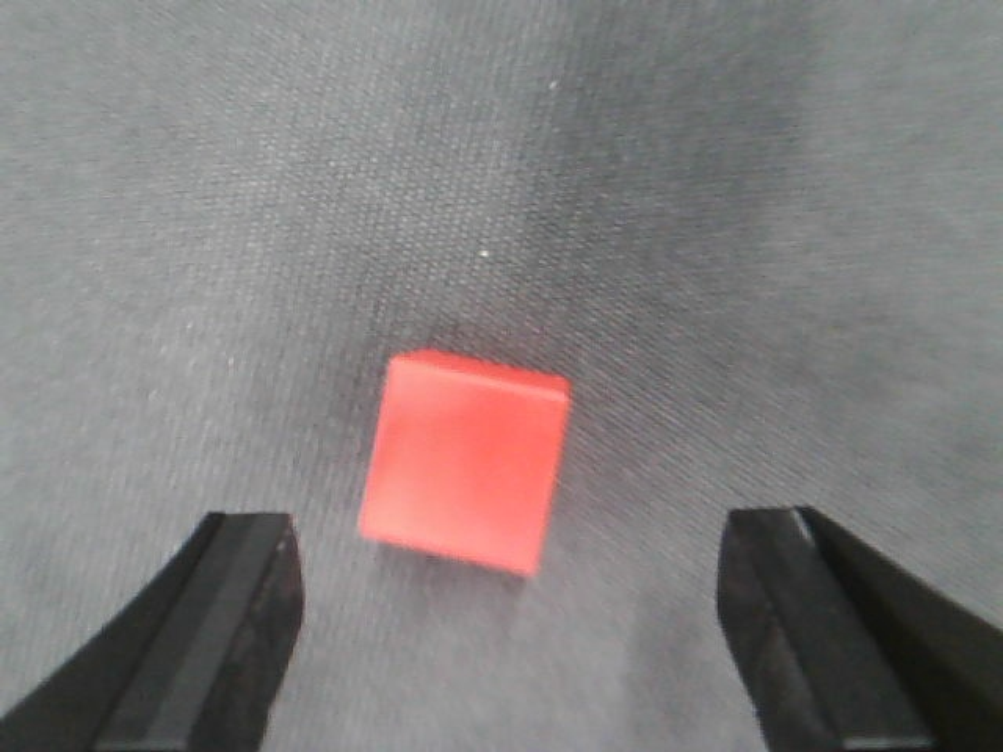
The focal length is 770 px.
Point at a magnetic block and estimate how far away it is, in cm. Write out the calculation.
Position in the image: (467, 430)
Endpoints: (375, 442), (555, 478)
Size in pixels = √((555 - 375)² + (478 - 442)²) = 184 px
Actual size ≈ 3.4 cm
Distance = focal length × actual size / size in pixels = 770 × 3.4 / 184 = 14.2 cm
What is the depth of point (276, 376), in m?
0.18
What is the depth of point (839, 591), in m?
0.09
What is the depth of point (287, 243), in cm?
17.7
